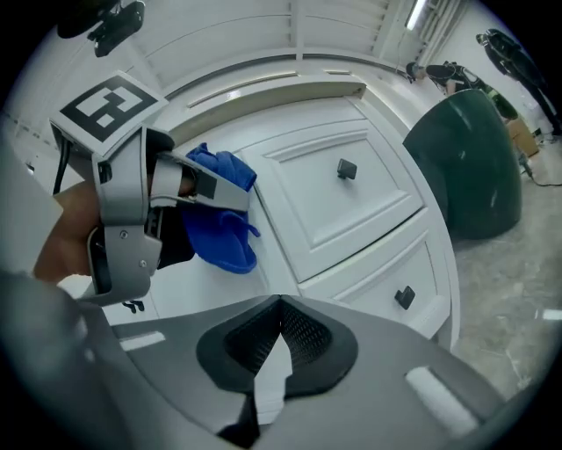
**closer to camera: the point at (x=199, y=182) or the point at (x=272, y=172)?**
the point at (x=199, y=182)

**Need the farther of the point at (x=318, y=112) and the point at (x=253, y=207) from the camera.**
the point at (x=318, y=112)

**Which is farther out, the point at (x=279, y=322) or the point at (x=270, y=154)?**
the point at (x=270, y=154)

